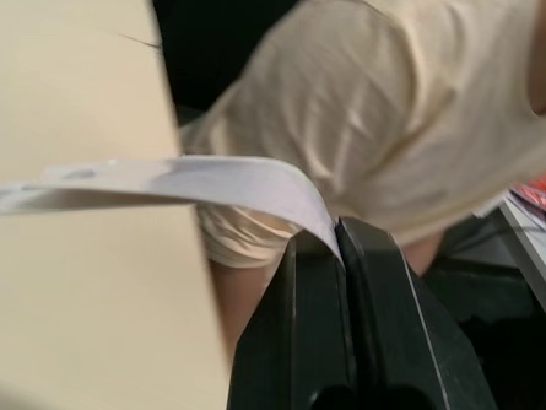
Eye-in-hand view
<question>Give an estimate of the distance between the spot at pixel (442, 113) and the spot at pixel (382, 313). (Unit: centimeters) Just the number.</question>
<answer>40.9</answer>
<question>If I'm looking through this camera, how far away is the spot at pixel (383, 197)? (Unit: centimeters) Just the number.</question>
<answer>50.6</answer>
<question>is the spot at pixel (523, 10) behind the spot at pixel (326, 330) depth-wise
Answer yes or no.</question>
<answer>Yes</answer>
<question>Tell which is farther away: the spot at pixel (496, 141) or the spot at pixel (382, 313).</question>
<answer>spot at pixel (496, 141)</answer>
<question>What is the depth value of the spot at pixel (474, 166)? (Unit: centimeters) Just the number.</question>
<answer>50.1</answer>
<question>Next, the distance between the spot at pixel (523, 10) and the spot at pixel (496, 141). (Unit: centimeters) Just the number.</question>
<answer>12.6</answer>
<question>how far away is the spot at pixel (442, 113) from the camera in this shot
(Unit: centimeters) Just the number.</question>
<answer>43.7</answer>
